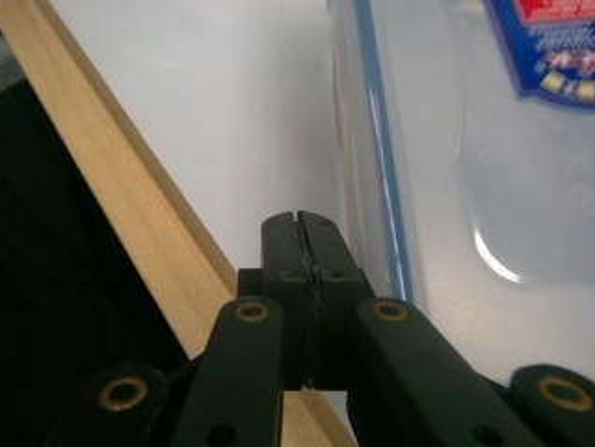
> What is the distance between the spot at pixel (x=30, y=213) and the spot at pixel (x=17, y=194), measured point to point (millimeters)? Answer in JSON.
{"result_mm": 20}
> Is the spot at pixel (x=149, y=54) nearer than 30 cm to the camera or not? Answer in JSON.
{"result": true}
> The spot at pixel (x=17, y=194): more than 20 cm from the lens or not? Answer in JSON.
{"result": true}
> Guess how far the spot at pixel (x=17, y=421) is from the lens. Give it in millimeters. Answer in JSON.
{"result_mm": 238}
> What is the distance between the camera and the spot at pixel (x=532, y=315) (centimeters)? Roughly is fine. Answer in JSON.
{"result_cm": 16}
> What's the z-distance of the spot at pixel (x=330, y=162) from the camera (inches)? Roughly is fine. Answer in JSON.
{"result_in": 7}
